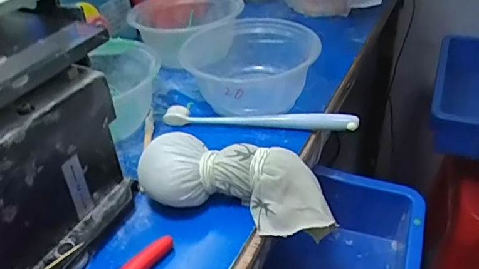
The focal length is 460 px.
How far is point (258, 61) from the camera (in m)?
0.455
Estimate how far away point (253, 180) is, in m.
0.321
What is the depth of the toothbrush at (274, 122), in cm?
43.6
